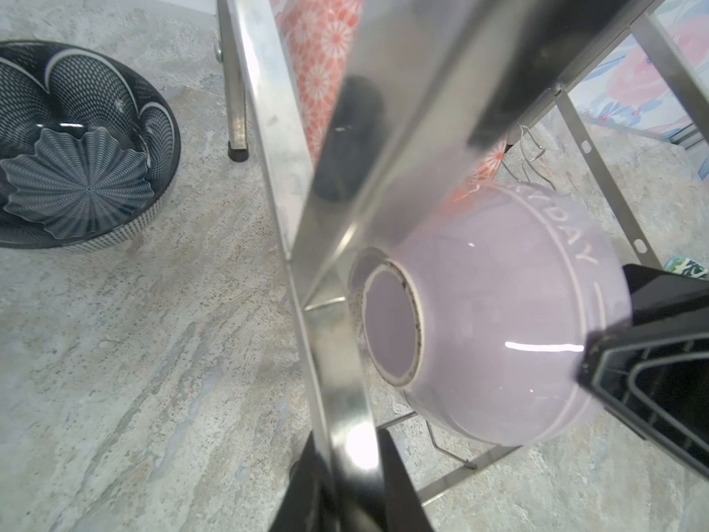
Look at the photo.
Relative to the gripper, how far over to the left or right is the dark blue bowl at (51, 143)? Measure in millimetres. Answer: 184 left
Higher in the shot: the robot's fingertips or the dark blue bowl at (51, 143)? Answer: the dark blue bowl at (51, 143)
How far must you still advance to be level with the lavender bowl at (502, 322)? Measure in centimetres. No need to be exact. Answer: 2
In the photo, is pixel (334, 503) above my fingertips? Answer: no
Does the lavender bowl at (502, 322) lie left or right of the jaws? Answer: right
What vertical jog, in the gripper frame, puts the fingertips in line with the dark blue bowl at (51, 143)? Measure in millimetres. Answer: 72 up
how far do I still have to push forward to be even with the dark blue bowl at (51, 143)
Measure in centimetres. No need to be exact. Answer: 14
